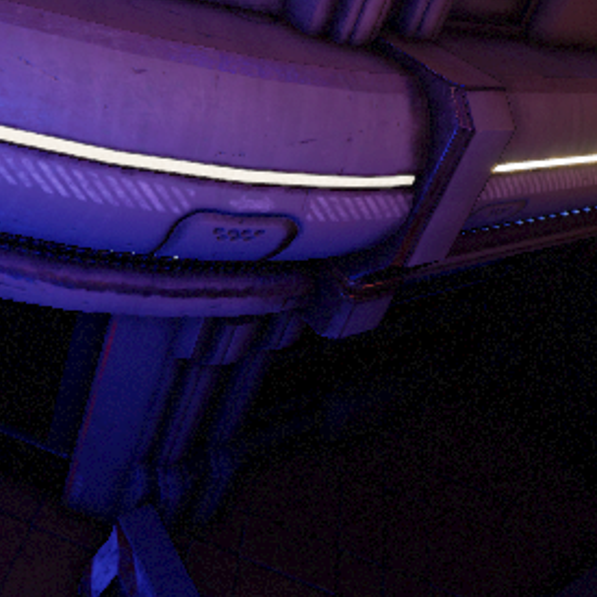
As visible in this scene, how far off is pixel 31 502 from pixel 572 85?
5412 mm

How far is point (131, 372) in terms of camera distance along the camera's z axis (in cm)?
531

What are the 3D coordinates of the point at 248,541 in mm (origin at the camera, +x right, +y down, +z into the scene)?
(-505, 2094, 6801)

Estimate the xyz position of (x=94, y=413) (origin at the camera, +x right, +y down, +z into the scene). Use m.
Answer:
(-1.64, 0.86, 5.63)

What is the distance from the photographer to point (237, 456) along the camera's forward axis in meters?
6.39

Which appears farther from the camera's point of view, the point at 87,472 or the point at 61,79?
the point at 87,472

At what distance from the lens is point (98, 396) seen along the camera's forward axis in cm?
551

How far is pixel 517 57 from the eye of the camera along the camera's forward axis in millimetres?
4562

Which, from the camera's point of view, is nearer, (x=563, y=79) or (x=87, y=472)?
(x=563, y=79)

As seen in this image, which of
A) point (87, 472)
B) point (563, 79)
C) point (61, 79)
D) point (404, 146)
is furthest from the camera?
point (87, 472)

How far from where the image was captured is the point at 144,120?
2.79 metres

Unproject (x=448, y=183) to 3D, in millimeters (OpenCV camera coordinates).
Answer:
(751, -618, 3628)

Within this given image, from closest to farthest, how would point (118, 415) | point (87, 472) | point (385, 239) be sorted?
point (385, 239) < point (118, 415) < point (87, 472)

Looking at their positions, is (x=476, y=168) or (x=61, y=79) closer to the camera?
(x=61, y=79)

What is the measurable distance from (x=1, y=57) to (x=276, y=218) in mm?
1436

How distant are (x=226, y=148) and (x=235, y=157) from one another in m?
0.06

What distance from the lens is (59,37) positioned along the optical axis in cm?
262

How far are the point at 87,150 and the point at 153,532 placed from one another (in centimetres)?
353

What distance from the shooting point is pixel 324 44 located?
347 cm

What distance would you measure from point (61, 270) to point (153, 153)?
1110 millimetres

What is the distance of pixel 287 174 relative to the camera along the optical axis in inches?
127

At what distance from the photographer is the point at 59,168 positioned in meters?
2.81

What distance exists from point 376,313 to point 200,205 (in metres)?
1.79
